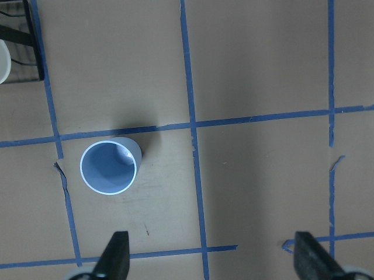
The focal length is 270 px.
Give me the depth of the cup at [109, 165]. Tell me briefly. About 46.1 cm from the camera.
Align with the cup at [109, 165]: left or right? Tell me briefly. Left, that's it.
